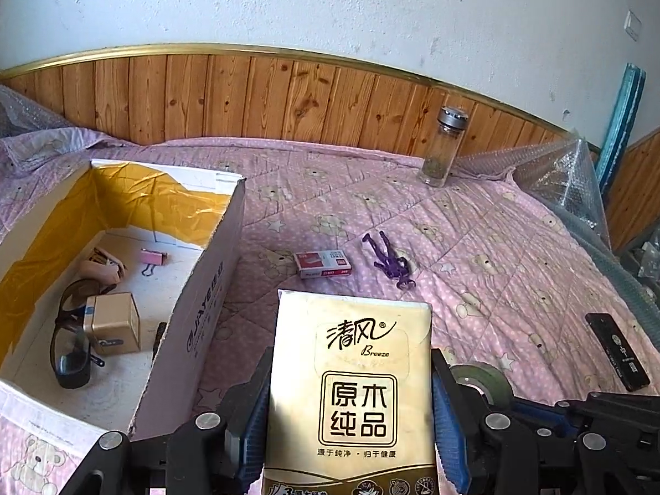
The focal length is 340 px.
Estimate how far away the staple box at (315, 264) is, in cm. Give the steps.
Real size ≈ 7.3 cm
Opposite edges: (295, 266), (349, 261)
Size in the image = √((349 − 295)² + (266 − 261)²) = 54 px
Distance = focal length × real size ÷ size in the image = 340 × 7.3 ÷ 54 = 46.0 cm
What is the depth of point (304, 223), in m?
0.53
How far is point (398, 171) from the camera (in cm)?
78.1
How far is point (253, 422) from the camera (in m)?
0.08
